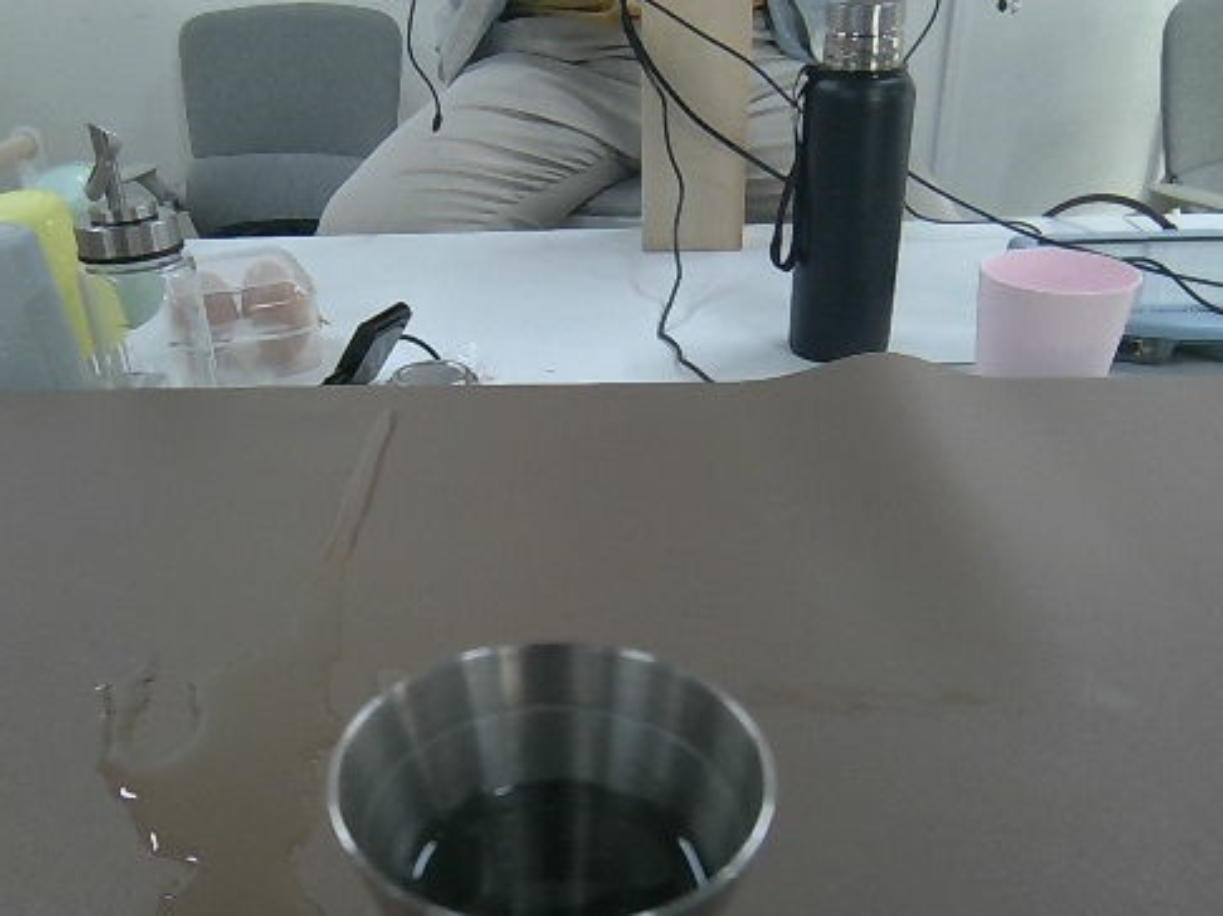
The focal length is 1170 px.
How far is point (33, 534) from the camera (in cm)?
43.2
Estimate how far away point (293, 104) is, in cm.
215.2
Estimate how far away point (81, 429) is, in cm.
51.7
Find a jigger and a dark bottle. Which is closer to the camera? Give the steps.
Jigger: at (552, 809), depth ≈ 14.5 cm
Dark bottle: at (859, 86), depth ≈ 73.9 cm
Comparison: 14.5 < 73.9
Answer: jigger
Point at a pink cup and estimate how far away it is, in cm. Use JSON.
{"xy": [1055, 305], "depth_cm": 56.0}
